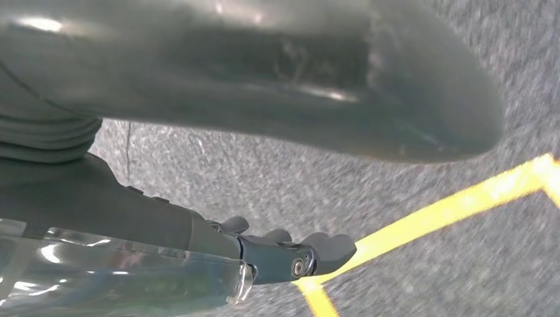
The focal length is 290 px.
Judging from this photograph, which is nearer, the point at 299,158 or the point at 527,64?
the point at 527,64

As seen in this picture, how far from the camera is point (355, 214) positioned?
1.923ft

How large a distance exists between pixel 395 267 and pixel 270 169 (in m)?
0.337

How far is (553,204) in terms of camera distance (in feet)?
1.474

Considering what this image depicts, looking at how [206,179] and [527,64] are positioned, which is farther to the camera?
[206,179]

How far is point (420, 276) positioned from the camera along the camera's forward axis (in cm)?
52.8

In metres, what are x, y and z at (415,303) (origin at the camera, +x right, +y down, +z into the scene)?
(0.256, 0.266, 0.530)

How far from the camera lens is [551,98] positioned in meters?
0.454

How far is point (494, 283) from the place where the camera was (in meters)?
0.477

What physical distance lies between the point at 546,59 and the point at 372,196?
36.0 centimetres

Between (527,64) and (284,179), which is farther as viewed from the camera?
(284,179)

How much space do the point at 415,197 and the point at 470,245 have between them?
11.8 centimetres

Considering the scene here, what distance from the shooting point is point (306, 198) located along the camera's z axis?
0.637m

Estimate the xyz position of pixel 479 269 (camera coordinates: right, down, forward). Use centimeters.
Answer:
(34.7, 18.5, 48.7)

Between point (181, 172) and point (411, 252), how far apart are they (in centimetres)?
59.7

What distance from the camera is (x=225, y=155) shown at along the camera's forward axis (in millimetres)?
740

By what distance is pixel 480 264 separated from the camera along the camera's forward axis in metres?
0.487

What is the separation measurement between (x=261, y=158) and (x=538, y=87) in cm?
53.3

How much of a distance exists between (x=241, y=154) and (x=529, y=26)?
60.6 cm

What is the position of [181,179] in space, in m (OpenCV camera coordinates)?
(-0.270, 0.049, 0.788)

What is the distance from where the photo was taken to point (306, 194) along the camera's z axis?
0.636 meters
